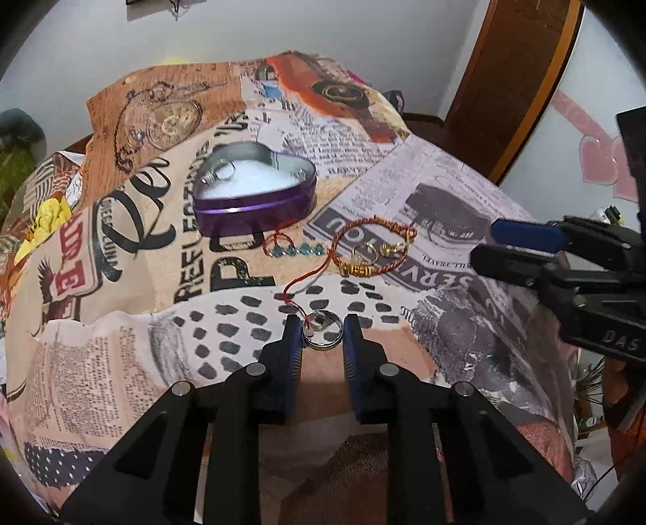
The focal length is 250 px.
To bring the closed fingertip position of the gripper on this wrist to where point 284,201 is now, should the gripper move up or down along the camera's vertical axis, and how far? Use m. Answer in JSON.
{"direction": "up", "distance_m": 0.076}

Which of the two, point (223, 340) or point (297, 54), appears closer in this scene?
point (223, 340)

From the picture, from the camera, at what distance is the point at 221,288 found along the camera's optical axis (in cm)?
13.9

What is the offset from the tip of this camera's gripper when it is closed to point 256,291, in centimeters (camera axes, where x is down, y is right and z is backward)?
(-1.6, -4.0, -1.3)

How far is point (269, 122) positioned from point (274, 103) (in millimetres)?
76

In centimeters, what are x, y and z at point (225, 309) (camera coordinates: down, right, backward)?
(2.8, -5.6, -13.0)

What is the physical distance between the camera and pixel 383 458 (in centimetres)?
7.6

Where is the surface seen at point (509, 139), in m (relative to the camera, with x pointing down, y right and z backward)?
(-0.855, 1.319, -1.228)

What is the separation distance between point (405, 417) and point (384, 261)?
13.0 cm

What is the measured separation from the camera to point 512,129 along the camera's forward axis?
116.9 centimetres

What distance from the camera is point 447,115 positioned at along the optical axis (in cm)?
168.1

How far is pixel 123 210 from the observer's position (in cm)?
18.5

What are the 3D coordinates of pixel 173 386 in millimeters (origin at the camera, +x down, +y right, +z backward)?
(42, -50, -64)

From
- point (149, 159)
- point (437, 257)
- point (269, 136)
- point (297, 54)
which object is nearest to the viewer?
point (437, 257)

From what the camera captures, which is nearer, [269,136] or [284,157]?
[284,157]

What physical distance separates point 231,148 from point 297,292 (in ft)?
0.515

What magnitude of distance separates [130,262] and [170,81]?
1.623ft

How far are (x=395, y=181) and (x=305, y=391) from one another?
22.0cm

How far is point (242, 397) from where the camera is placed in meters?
0.064

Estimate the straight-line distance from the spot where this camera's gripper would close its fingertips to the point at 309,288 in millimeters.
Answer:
29

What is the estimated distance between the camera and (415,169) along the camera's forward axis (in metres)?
0.265

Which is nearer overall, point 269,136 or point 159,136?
point 269,136

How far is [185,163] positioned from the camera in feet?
0.805

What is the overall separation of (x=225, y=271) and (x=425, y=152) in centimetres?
29.5

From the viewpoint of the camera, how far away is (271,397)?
6.9 centimetres

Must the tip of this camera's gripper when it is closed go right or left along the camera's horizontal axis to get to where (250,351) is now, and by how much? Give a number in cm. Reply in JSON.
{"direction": "left", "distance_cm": 3.8}

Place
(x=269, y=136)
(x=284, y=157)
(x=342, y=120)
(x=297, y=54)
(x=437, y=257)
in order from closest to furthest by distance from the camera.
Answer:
1. (x=437, y=257)
2. (x=284, y=157)
3. (x=269, y=136)
4. (x=342, y=120)
5. (x=297, y=54)
